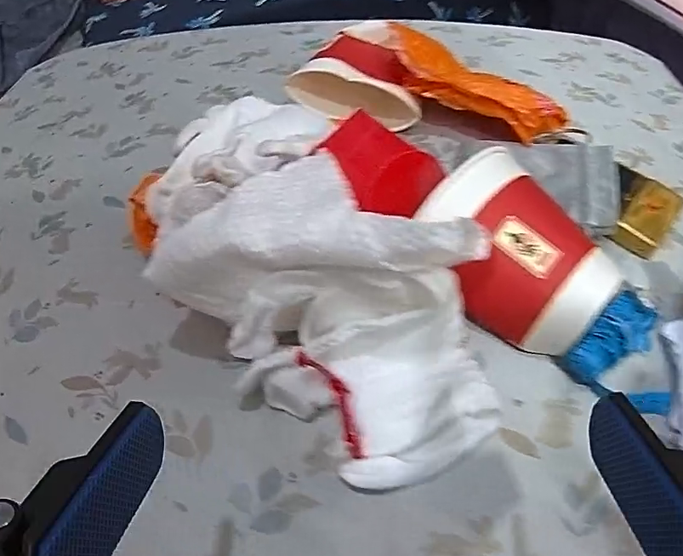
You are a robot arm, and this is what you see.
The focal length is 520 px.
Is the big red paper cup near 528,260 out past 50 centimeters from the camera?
no
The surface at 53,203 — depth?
roughly 30.3 centimeters
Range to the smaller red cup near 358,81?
roughly 31.3 centimeters
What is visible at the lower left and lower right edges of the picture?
The two dark fingers of the gripper are visible there.
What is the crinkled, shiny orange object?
A plastic wrapper or packet
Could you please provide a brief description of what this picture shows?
A gripper is positioned over a leaf-patterned surface holding a pile of white fabric items, red and white paper cups, an orange wrapper and other assorted objects.
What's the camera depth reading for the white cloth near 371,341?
roughly 18.6 centimeters
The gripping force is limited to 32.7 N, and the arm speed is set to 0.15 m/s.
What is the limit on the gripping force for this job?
The gripping force is limited to 32.7 N.
